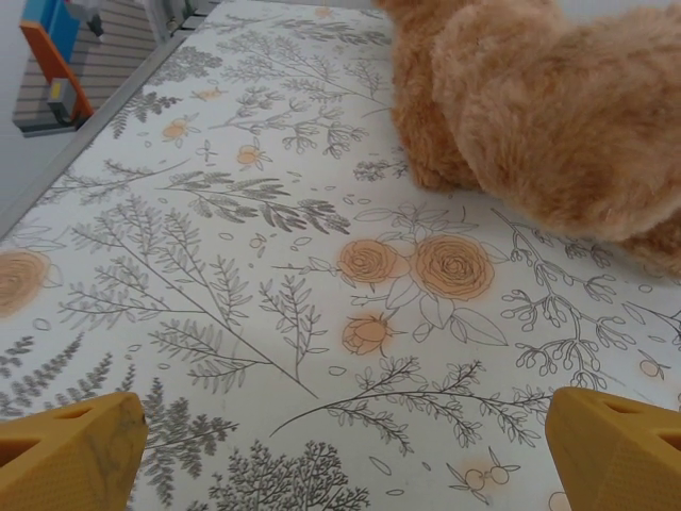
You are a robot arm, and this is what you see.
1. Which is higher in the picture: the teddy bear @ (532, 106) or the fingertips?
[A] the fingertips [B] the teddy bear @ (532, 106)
[B] the teddy bear @ (532, 106)
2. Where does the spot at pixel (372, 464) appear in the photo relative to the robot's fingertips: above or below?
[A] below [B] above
[A] below
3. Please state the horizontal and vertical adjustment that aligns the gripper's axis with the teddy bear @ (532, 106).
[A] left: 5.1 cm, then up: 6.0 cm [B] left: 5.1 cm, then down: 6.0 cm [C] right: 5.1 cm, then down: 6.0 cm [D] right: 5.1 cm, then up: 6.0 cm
[D] right: 5.1 cm, then up: 6.0 cm
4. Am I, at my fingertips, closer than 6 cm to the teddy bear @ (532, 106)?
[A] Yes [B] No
[B] No
